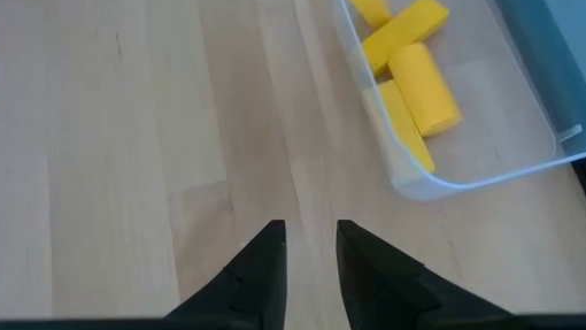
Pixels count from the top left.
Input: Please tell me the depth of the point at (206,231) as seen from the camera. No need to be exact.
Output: About 27 centimetres.
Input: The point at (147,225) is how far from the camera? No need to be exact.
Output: About 27 centimetres.
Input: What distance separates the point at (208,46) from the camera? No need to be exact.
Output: About 32 centimetres.
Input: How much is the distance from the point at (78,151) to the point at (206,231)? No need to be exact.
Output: About 13 centimetres.
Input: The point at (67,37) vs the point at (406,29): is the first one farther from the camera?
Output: Yes.
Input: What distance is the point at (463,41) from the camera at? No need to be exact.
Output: About 30 centimetres.
